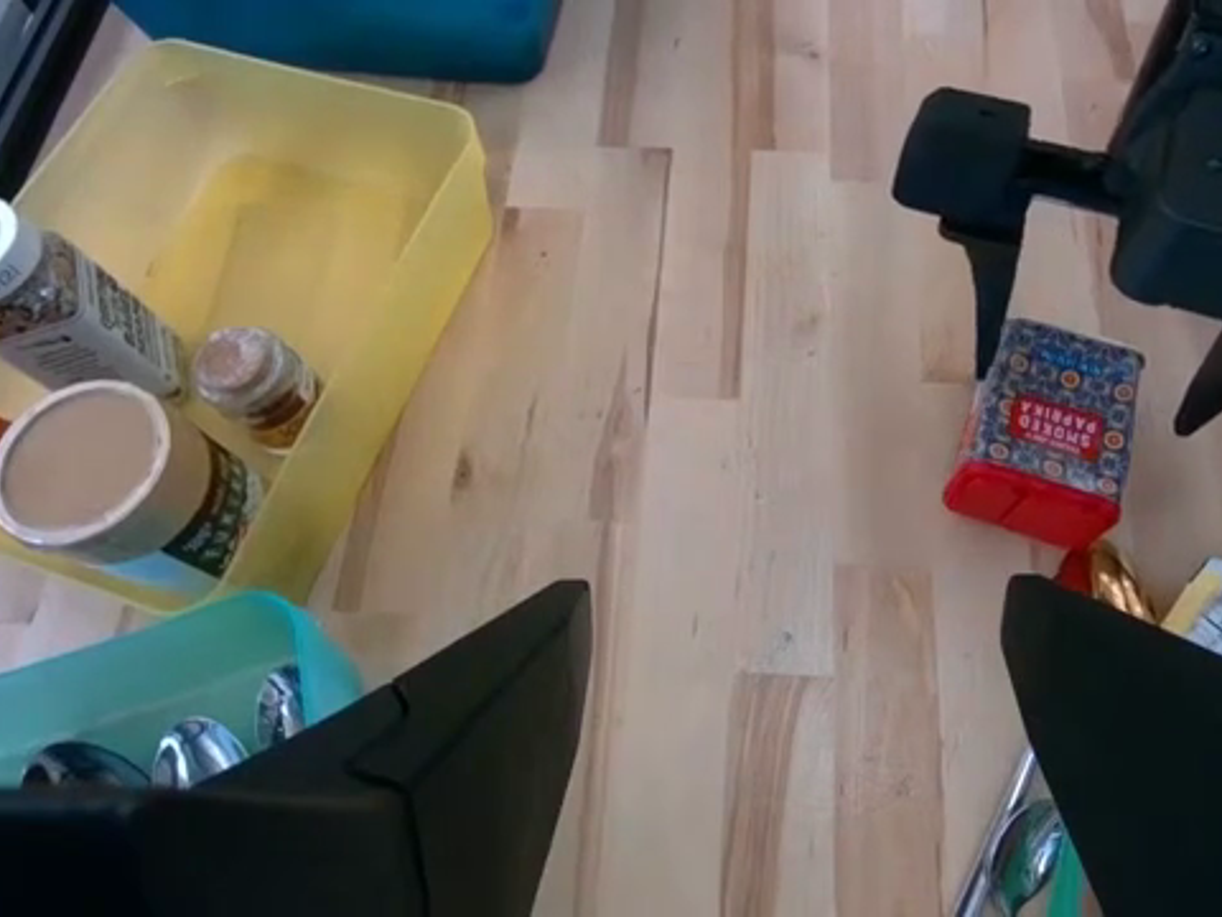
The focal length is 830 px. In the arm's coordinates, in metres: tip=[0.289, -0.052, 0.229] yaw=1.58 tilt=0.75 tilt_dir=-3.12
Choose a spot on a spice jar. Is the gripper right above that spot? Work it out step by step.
Spice jar: at (44, 309)
Spot straight below the gripper: (754, 751)
Gap right in the picture ≈ -0.281 m
Gap up in the picture ≈ 0.159 m
Picture right, in the arm's axes = (cos(yaw), sin(yaw)) = (cos(1.58), sin(1.58)) = (-0.009, 1.000)
Picture up, in the arm's axes = (-sin(yaw), cos(yaw)) = (-1.000, -0.009)
Move = gap right · picture right + gap up · picture up = -0.281 · (-0.009, 1.000) + 0.159 · (-1.000, -0.009) = (-0.156, -0.282) m
Target = tip + move = (0.289, -0.052) + (-0.156, -0.282) = (0.133, -0.334) m
Distance to move = √((-0.156)² + (-0.282)²) = 0.322 m
Lined up (within 0.02 m)? 0.322 ≥ 0.02, so no
